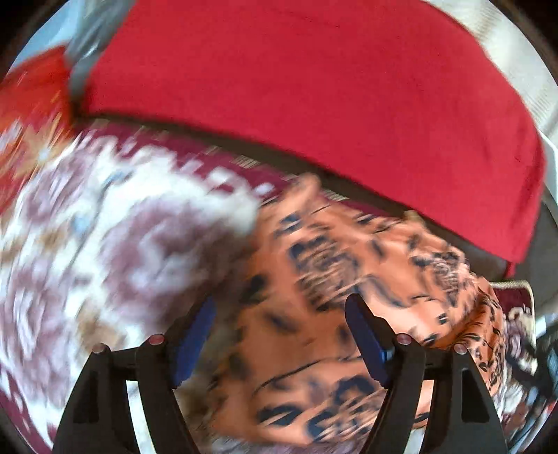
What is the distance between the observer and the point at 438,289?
0.19m

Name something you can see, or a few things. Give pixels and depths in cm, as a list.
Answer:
- large red cloth (314, 87): 26.1 cm

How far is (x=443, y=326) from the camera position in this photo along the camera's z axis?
0.551 ft

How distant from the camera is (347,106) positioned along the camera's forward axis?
0.27 meters

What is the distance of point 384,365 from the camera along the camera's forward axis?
64mm

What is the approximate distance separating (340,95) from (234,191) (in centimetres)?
22.3

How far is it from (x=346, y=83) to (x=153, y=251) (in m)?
0.34

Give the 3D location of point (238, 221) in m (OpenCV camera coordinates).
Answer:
(-0.044, -0.019, 0.223)

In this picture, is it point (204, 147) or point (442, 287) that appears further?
point (204, 147)

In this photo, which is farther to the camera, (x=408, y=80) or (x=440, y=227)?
(x=440, y=227)

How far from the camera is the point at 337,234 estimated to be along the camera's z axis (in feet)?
0.66

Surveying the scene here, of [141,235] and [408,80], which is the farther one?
[408,80]

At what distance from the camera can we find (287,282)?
0.554ft

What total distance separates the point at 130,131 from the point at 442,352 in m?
0.42

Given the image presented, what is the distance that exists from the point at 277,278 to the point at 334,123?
0.836 ft

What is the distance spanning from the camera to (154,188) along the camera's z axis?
0.20 metres

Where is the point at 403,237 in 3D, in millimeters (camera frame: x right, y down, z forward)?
(141, -2, 212)

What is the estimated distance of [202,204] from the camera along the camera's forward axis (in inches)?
8.57
